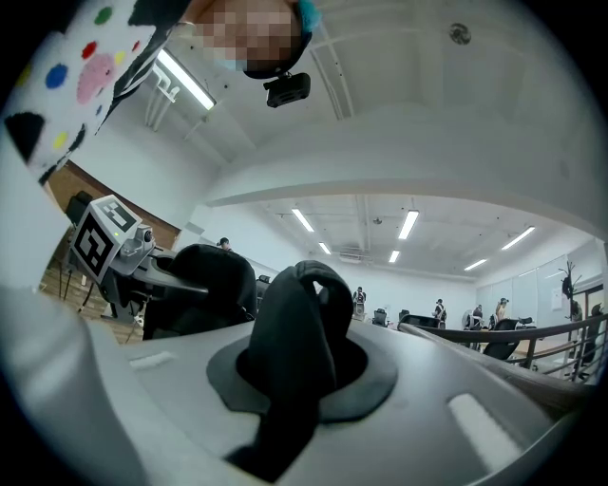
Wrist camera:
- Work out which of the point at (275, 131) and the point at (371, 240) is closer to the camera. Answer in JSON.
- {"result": "point at (275, 131)"}
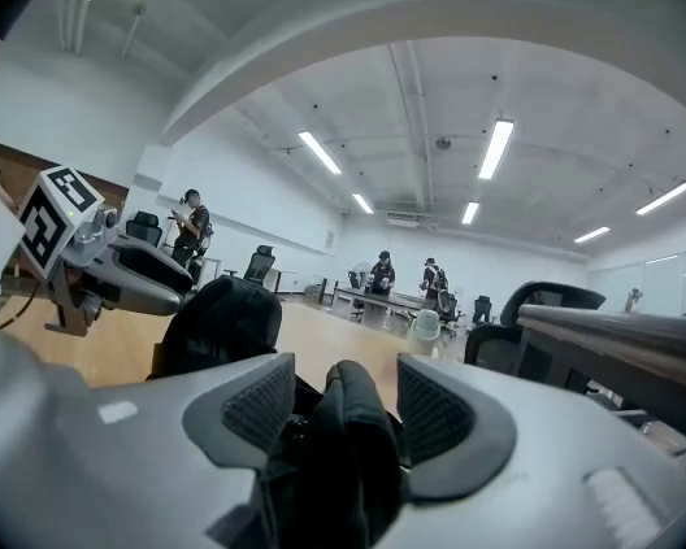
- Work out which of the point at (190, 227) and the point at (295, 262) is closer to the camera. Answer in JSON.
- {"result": "point at (190, 227)"}
